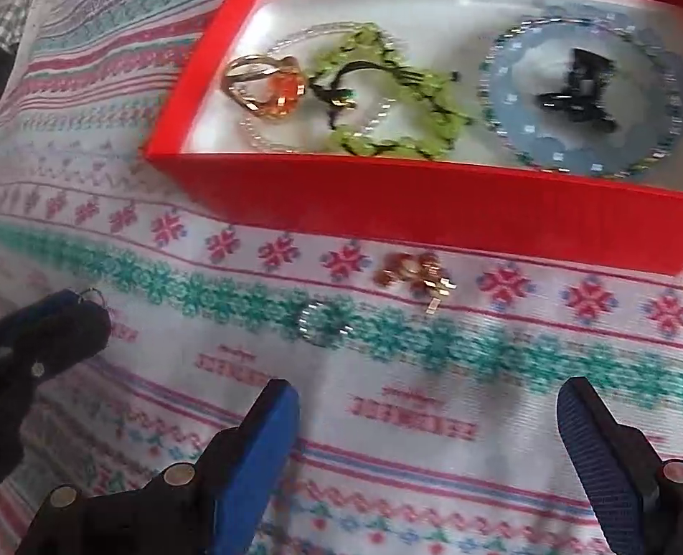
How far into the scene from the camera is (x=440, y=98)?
4.83 inches

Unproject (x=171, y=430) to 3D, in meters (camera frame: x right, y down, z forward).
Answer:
(-0.070, 0.060, 0.160)

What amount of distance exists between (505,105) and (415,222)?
4.4 centimetres

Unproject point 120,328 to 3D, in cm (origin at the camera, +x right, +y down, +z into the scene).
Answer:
(-9.7, 2.2, 17.5)

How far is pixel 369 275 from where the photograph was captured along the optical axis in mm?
155

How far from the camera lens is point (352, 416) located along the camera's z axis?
0.14 meters

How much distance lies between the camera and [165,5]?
9.56 inches

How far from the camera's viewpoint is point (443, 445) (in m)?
0.13

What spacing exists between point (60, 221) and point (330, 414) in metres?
0.17

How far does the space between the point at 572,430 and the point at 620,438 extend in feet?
0.07

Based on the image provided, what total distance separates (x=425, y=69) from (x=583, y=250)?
7.6 cm

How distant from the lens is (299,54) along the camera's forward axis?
0.493 ft

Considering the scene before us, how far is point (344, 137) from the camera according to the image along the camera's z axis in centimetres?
12.5

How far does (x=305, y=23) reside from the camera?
153 mm

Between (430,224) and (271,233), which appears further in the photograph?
(271,233)

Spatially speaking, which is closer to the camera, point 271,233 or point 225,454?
point 225,454

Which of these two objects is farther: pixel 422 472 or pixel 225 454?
pixel 422 472

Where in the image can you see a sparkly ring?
[324,323]
